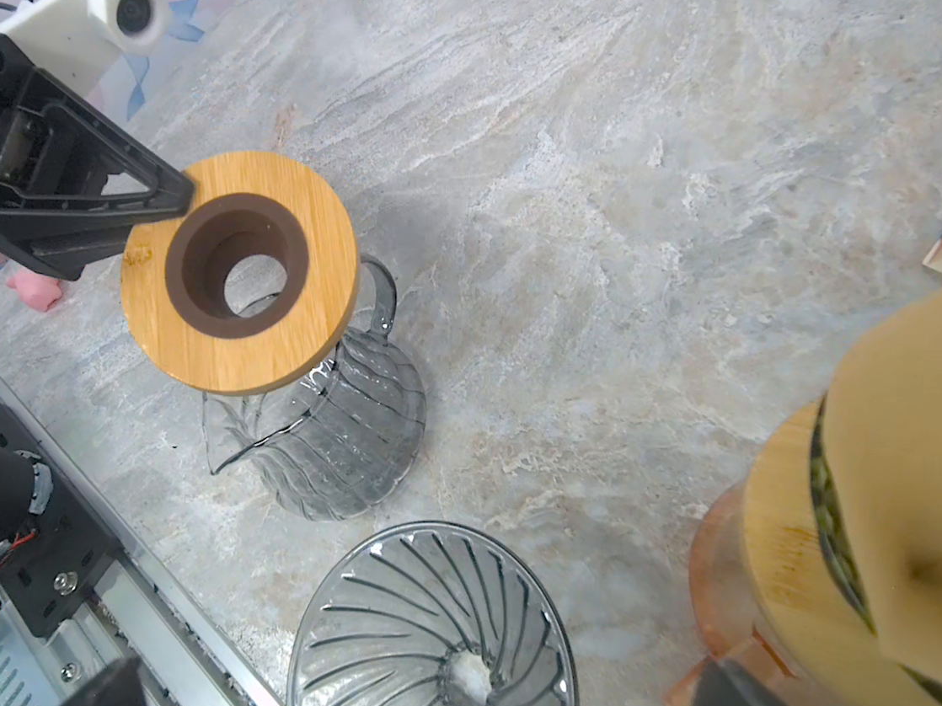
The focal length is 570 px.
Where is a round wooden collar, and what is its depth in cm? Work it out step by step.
Pixel: (265, 208)
Opposite edges: (162, 368), (326, 183)
Apparent span = √((326 - 162)² + (368 - 183)²) = 247 px
Real span ≈ 9.9 cm
Distance = focal length · real span / apparent span = 570 · 9.9 / 247 = 22.8 cm
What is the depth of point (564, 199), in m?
0.381
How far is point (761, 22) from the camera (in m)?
0.390
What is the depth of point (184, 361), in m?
0.230
